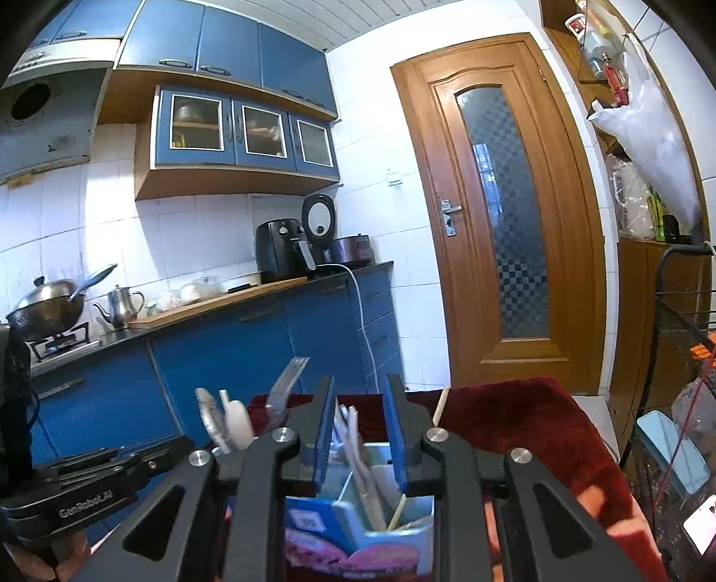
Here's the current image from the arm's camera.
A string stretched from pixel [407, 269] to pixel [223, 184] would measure 41.0 inches.
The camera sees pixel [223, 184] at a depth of 45.0 inches.
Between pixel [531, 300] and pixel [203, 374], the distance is 53.8 inches.
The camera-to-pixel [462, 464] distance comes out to 2.6 inches.
